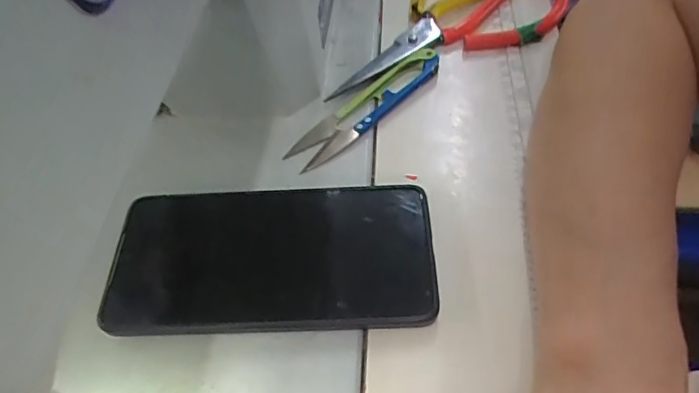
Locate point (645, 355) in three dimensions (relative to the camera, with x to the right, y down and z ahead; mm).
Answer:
(110, 59, 186)

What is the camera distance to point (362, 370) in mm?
230

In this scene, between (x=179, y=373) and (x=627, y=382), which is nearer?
(x=627, y=382)

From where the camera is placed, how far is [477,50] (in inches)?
13.52

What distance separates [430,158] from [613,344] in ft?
0.481

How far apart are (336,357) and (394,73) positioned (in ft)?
0.640

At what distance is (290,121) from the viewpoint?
318 mm

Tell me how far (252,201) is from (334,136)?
67mm

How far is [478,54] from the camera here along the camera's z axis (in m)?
0.341

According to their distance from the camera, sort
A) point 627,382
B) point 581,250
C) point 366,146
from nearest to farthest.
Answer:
point 627,382 → point 581,250 → point 366,146

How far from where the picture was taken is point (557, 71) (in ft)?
1.051

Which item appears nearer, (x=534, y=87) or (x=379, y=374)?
(x=379, y=374)

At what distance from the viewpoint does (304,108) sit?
1.030 ft

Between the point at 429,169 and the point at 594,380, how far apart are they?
0.516ft

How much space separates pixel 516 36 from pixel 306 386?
0.268 meters

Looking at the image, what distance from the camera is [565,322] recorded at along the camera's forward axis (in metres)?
0.203

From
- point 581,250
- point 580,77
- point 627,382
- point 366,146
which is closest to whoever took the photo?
point 627,382

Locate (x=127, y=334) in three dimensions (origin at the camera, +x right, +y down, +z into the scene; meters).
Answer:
(-0.107, 0.067, 0.242)

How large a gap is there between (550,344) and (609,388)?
2.7cm

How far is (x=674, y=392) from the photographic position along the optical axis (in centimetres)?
17.7

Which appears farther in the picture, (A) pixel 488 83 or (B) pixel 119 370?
(A) pixel 488 83

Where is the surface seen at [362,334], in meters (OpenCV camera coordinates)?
(0.006, 0.065, 0.237)

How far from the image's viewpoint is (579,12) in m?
0.318
